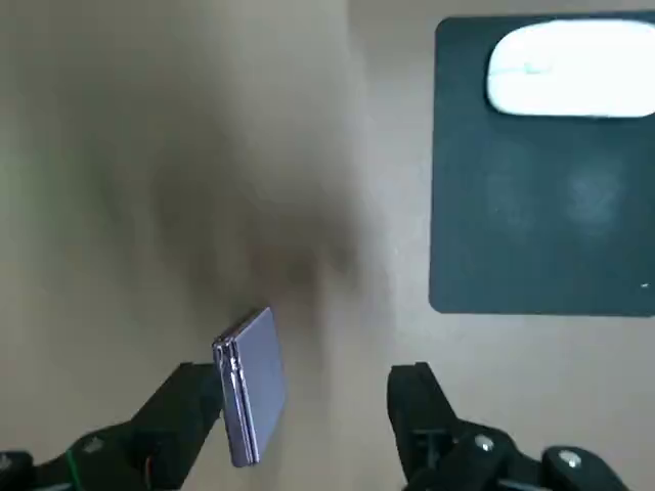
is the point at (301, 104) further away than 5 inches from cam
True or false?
True

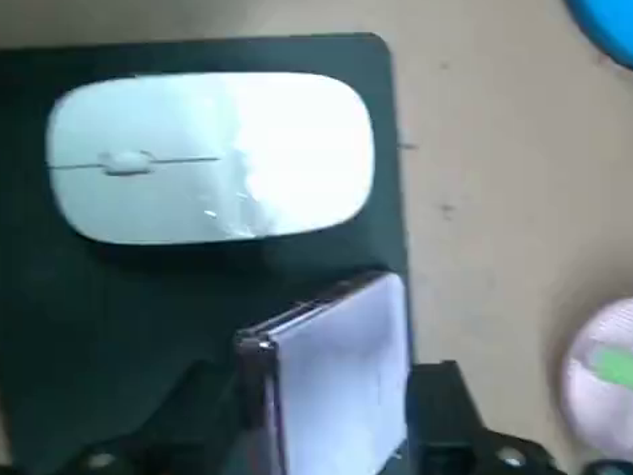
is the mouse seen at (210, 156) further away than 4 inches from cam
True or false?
True

